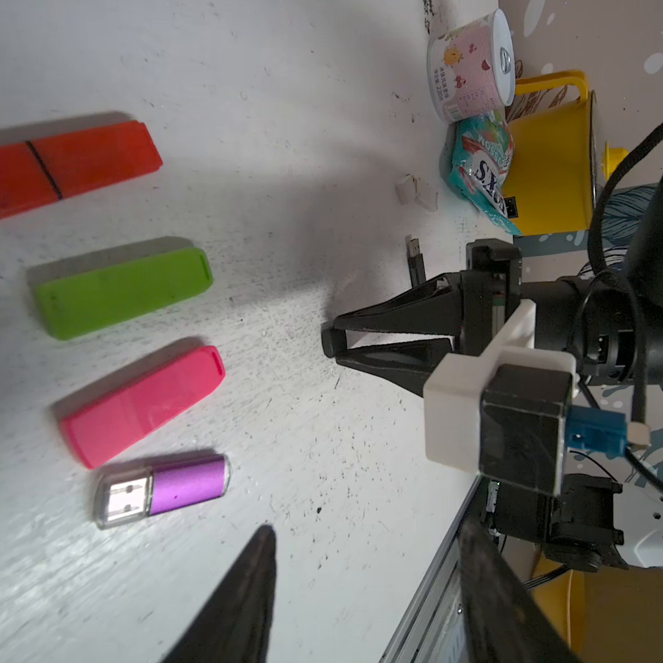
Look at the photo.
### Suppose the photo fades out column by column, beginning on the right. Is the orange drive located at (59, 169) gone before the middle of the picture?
no

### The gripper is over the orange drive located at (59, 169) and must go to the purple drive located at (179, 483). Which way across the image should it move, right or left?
right

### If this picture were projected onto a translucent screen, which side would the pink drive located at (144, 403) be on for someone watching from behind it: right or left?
right

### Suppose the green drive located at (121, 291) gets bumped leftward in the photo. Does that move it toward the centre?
no

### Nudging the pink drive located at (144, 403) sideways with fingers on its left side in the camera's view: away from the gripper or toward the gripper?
toward the gripper

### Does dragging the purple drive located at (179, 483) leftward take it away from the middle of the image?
yes

